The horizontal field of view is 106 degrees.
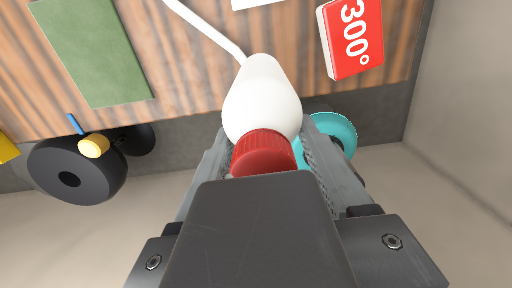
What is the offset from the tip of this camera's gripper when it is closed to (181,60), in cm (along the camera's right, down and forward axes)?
(-17.3, -17.2, 26.7)

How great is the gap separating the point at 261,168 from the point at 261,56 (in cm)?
17.9

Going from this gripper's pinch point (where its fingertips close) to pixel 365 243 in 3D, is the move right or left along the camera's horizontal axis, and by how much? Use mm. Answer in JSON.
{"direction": "right", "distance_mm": 22}

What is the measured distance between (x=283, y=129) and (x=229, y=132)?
0.121 ft

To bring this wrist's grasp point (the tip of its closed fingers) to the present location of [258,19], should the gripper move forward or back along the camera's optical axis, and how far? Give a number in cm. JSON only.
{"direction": "forward", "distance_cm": 22.6}

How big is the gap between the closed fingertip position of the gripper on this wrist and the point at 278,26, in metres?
0.326

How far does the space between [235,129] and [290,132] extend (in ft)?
0.105

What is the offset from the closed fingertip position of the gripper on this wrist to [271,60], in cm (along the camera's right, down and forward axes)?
(0.9, -7.6, 4.1)

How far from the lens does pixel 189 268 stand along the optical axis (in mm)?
33

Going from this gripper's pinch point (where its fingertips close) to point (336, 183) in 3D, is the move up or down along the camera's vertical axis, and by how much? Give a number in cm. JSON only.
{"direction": "down", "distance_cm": 3.0}

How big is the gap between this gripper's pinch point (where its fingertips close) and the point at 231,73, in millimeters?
322

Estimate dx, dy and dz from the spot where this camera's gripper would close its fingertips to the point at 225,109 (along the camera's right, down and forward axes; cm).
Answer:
(-2.8, -1.0, -3.9)

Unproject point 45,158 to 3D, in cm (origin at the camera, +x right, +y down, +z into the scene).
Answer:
(-94.6, 6.5, 88.2)

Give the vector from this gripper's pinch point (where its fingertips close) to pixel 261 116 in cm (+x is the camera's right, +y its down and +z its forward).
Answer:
(-0.5, -0.2, -6.2)

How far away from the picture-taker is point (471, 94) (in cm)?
85.7

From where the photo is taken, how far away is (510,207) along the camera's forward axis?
2.522 feet

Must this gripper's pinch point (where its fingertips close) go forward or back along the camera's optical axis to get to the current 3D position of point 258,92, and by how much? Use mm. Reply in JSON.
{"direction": "back", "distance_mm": 52}

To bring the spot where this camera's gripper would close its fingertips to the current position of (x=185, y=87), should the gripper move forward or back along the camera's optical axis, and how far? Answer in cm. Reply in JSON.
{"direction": "forward", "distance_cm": 29.7}

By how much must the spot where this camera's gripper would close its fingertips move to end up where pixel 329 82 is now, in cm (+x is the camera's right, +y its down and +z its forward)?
(16.2, -12.9, 28.6)

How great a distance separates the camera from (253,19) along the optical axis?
1.294 ft
